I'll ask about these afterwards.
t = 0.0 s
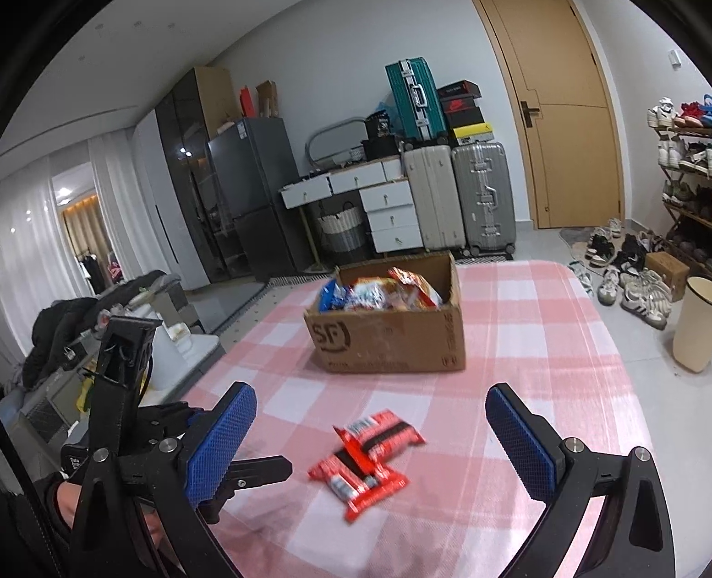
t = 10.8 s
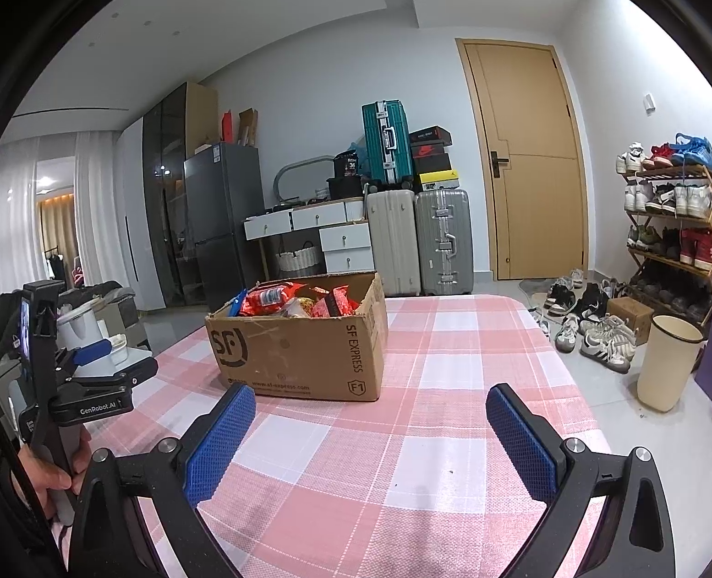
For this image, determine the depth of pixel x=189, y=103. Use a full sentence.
From the viewpoint of this photo, pixel x=189, y=103 is 1.85 m away.
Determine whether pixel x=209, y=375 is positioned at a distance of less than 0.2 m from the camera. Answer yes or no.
No.
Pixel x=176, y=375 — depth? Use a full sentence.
From the viewpoint of this photo, pixel x=176, y=375 is 0.38 m away.
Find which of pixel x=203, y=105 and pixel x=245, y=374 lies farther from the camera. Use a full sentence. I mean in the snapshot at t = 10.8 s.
When pixel x=203, y=105 and pixel x=245, y=374 are compared by camera distance, the farther is pixel x=203, y=105.
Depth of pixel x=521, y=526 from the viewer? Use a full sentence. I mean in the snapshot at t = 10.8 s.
Pixel x=521, y=526 is at a depth of 0.11 m.
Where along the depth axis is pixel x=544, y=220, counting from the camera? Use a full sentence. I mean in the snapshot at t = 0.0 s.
Looking through the camera, pixel x=544, y=220 is about 1.88 m away.
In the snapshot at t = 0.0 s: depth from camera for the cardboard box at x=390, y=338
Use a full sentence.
Looking through the camera, the cardboard box at x=390, y=338 is about 0.32 m away.
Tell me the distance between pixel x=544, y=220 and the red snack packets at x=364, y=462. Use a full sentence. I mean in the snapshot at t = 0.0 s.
Pixel x=544, y=220 and the red snack packets at x=364, y=462 are 2.37 m apart.
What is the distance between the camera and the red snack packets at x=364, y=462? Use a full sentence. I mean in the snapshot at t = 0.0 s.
The distance between the lens and the red snack packets at x=364, y=462 is 0.22 m.
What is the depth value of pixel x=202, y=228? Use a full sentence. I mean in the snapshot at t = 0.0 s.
The distance from the camera to pixel x=202, y=228 is 2.57 m.
